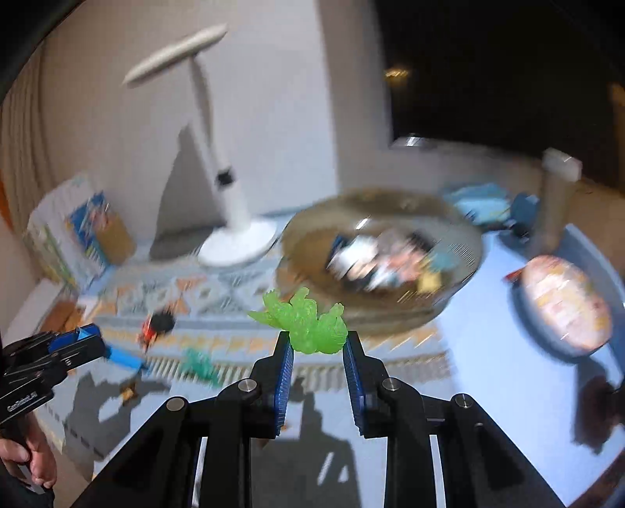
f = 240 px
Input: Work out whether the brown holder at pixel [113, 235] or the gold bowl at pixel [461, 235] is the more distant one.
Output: the brown holder
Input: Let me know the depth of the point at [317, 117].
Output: 38.1 centimeters
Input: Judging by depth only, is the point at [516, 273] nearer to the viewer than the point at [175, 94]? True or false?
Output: true
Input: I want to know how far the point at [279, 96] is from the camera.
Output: 35.5 centimeters
